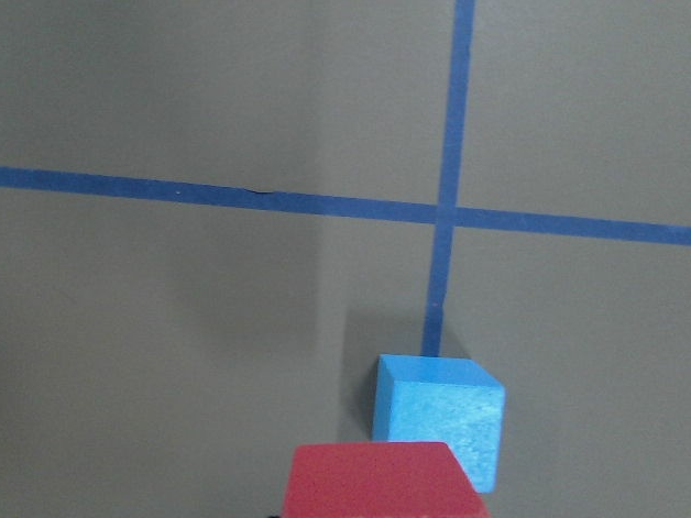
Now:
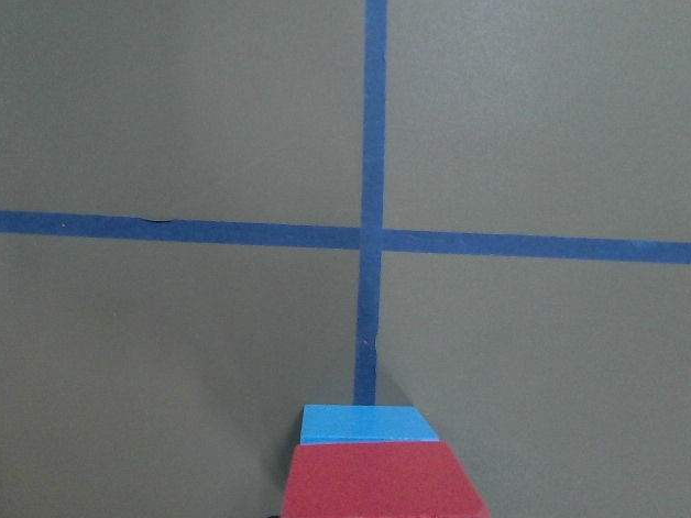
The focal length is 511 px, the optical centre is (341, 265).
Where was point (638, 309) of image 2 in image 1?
[666, 285]
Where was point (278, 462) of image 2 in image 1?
[357, 400]
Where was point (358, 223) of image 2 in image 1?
[435, 201]
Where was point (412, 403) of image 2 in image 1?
[470, 357]
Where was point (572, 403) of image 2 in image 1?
[603, 361]
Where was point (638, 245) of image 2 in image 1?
[672, 231]
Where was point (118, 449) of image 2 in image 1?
[223, 385]
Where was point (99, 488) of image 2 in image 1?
[207, 416]
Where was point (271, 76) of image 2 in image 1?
[365, 64]
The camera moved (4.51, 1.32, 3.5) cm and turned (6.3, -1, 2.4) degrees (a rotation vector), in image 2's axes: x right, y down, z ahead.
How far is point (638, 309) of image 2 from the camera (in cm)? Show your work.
Match in image 1: (666, 285)
Lens distortion: small
Without the rotation = (666, 285) rotated by (-6.3, 1, -2.4) degrees = (683, 328)
Shift in x = 683 - 638 = 45 px
Pixels from centre = 683 - 341 = 342 px
Depth = (focal length × move right - pixels from centre × move ahead) / shift = (511 × 4.51 - 342 × 3.5) / 45 = (2304.61 - 1197) / 45 = 1107.61 / 45 = 24.6 cm
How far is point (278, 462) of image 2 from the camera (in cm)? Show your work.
Match in image 1: (357, 400)
Lens distortion: small
Without the rotation = (357, 400) rotated by (-6.3, 1, -2.4) degrees = (374, 461)
Shift in x = 374 - 278 = 96 px
Pixels from centre = 374 - 341 = 33 px
Depth = (focal length × move right - pixels from centre × move ahead) / shift = (511 × 4.51 - 33 × 3.5) / 96 = (2304.61 - 115.5) / 96 = 2189.11 / 96 = 22.8 cm
